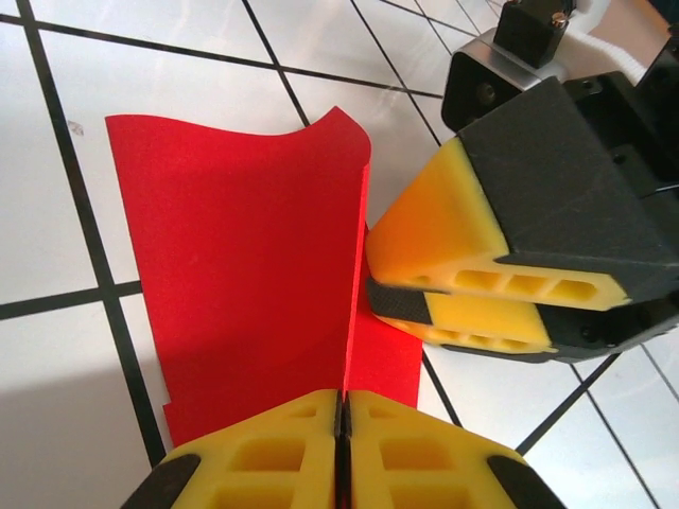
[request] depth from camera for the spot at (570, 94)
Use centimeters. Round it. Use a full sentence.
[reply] Measured from the camera, the spot at (570, 94) is 12cm away.
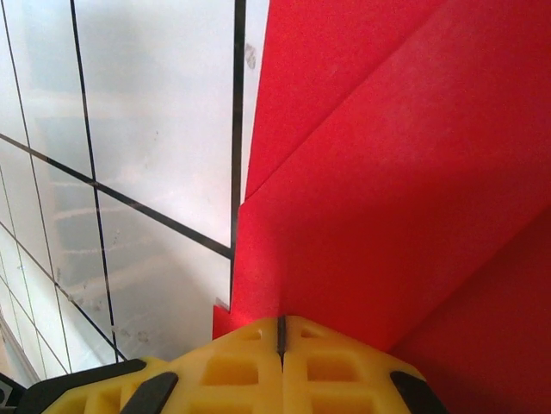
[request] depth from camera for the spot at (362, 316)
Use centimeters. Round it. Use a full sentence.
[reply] Measured from the camera, the spot at (362, 316) is 7cm away.
